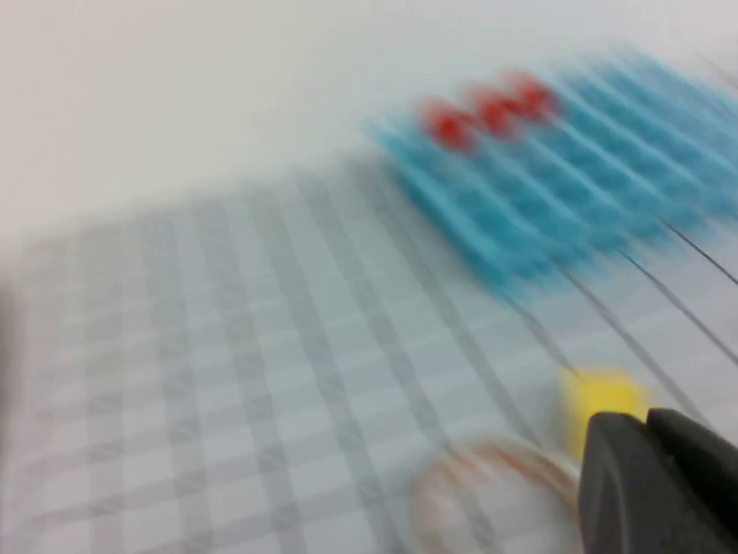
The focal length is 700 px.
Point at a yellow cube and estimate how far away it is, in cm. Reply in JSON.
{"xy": [600, 395], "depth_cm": 36.7}
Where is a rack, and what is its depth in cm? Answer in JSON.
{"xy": [577, 185], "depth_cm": 49.7}
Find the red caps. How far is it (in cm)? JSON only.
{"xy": [490, 110], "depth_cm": 52.0}
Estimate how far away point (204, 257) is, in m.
0.565
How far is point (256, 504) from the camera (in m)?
0.378
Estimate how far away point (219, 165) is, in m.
0.636
